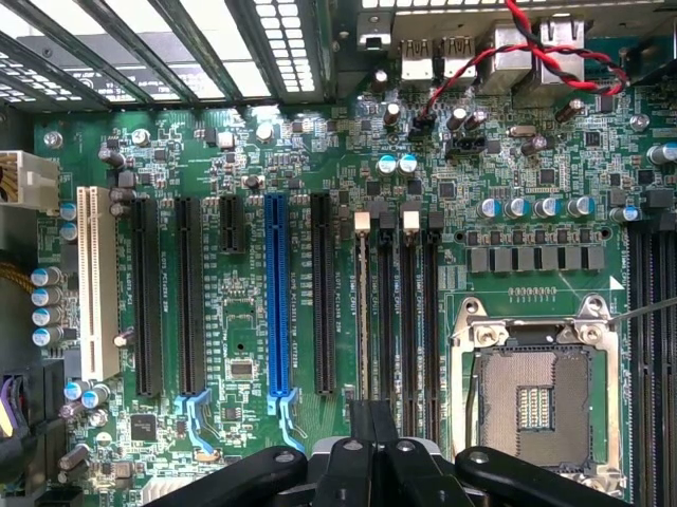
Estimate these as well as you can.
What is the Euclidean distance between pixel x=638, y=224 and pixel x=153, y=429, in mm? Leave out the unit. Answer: 241
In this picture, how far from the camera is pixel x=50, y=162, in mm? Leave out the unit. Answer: 189
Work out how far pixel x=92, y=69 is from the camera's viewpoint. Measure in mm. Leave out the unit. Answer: 157
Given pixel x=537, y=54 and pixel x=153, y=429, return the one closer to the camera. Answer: pixel x=537, y=54
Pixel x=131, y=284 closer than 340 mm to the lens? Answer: yep
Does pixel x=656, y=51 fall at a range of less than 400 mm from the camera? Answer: yep
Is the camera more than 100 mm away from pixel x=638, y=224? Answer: yep
